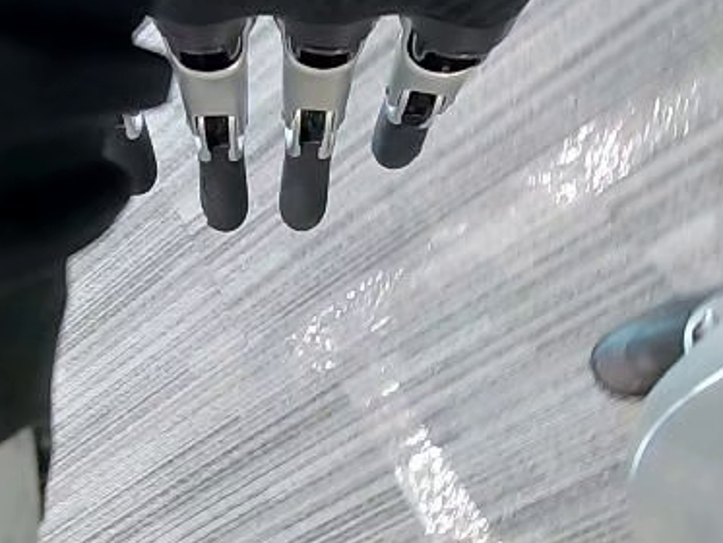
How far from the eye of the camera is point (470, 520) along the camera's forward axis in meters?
0.580

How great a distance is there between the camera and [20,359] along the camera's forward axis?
0.049 metres

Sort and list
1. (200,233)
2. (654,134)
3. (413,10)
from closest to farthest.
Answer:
(413,10)
(654,134)
(200,233)

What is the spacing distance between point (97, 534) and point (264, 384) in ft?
1.036

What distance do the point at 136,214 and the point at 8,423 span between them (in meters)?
0.683

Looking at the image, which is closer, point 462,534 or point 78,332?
point 462,534

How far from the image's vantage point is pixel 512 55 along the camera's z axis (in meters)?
0.559

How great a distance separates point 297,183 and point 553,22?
0.471 meters

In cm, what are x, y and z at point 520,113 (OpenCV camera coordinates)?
(14.3, -14.6, 55.8)

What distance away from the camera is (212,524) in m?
0.656

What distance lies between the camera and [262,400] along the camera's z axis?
0.634 meters

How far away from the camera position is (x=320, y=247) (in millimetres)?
611

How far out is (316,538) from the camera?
2.036 ft

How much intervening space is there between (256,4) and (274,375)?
0.586 m

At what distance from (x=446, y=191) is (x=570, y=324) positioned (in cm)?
16.2

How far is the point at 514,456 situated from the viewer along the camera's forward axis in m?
0.569

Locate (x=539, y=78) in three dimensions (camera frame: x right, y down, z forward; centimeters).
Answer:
(15.9, -17.6, 55.4)

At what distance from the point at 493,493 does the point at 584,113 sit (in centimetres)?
35.4

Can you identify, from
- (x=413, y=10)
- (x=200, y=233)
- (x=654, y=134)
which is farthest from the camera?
(x=200, y=233)

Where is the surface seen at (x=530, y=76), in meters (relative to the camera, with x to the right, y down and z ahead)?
(0.151, -0.178, 0.555)

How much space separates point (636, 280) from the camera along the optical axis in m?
0.543

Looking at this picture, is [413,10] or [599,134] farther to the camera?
[599,134]

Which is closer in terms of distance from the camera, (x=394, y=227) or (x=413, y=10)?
(x=413, y=10)
